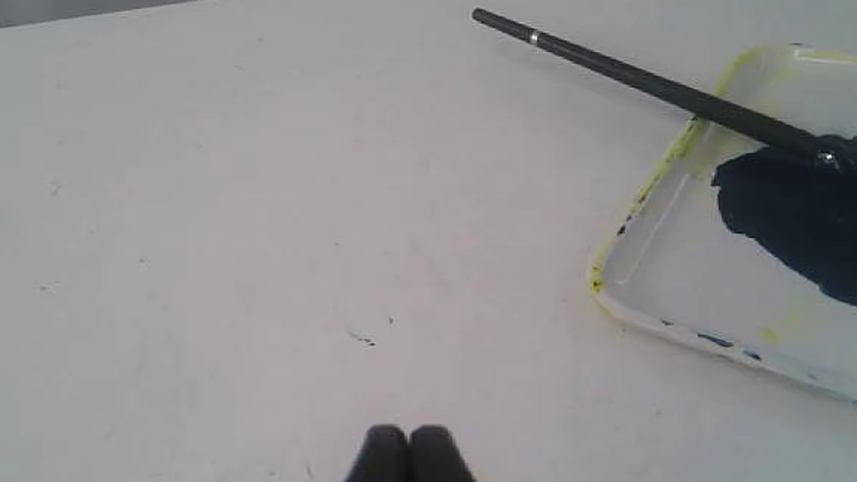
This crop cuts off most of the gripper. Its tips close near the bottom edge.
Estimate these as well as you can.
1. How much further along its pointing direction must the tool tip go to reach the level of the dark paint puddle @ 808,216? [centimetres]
23.0 cm
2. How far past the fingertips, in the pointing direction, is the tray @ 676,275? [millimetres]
207 mm
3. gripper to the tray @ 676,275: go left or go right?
Right
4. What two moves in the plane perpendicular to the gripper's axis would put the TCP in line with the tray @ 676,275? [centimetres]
Right: 12.1 cm, down: 4.0 cm
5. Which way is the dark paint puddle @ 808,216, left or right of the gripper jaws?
Right
